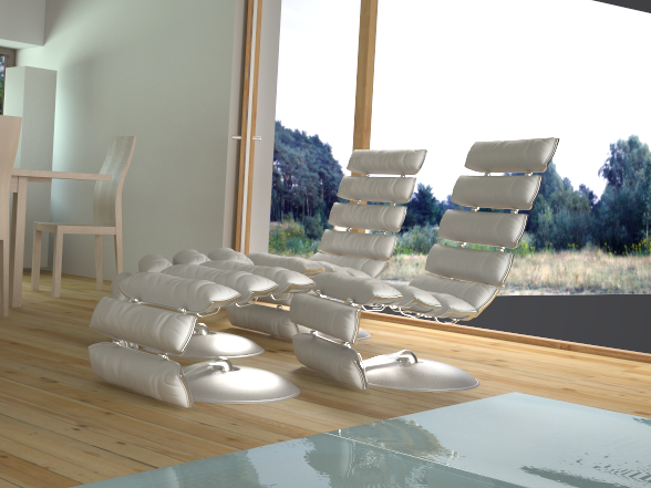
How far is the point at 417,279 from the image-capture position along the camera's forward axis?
162 inches

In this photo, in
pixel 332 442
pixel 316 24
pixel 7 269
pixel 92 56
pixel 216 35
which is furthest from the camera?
pixel 316 24

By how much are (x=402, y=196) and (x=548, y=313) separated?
946 mm

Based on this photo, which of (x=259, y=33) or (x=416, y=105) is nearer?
(x=416, y=105)

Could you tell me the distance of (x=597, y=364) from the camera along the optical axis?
14.9 feet

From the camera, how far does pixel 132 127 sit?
6974 mm

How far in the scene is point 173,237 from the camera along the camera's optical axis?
6685 mm

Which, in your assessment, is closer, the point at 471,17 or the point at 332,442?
the point at 332,442

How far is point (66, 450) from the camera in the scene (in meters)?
2.52

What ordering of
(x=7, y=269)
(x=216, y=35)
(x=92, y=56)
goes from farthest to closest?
(x=92, y=56), (x=216, y=35), (x=7, y=269)

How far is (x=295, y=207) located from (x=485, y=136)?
1650 cm

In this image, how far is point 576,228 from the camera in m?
4.95

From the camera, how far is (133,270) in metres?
6.96

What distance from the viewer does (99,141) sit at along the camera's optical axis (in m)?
7.23

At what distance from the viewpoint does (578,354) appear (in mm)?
4829

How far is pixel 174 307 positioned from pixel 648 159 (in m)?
2.59

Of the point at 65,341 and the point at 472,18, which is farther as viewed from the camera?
the point at 472,18

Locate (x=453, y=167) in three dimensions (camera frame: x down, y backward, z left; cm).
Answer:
(-42, -541, -70)

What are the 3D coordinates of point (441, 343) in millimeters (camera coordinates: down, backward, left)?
(492, -4916, -570)

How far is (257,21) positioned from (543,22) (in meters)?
1.56

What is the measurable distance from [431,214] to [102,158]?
285cm

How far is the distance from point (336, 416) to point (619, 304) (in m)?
2.19

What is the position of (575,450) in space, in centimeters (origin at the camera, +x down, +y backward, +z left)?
(59, -289, -72)
